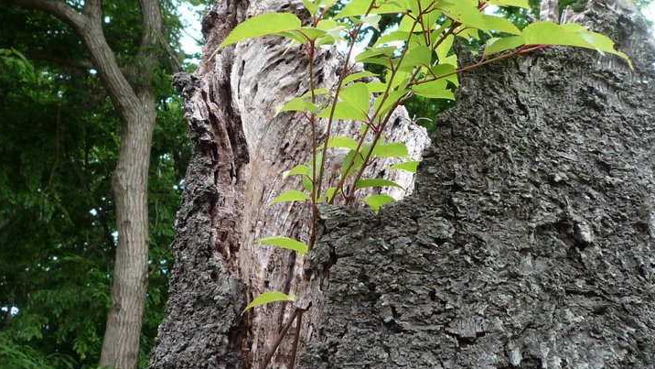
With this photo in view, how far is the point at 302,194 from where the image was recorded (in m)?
1.02

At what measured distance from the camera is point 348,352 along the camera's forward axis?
2.88 feet

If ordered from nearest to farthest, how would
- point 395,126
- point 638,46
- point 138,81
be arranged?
point 638,46
point 395,126
point 138,81

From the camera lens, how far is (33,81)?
7.81m

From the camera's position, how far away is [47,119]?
29.4 ft

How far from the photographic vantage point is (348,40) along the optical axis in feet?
3.13

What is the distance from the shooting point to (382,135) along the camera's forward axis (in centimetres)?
151

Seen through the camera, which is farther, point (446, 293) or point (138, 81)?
point (138, 81)

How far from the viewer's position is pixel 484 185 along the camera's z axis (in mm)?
931

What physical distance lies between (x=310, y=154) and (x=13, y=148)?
26.7ft

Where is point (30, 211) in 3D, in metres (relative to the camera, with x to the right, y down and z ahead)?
(-3.68, 0.34, 8.91)

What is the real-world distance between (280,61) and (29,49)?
8328mm

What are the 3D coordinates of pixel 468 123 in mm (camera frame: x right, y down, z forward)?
(190, -82, 955)

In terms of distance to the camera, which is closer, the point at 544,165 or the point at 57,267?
the point at 544,165

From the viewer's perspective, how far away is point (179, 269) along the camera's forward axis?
1153 mm

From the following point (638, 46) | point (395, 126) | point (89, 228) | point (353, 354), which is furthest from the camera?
point (89, 228)

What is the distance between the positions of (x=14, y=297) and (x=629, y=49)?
1205 centimetres

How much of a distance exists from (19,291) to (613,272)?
38.9ft

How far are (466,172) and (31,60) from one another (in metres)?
8.94

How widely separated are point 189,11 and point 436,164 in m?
10.7

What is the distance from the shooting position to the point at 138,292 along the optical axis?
23.4 ft

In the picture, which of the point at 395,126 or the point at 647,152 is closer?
the point at 647,152

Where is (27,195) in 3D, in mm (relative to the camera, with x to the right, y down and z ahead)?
(-3430, 123, 8218)
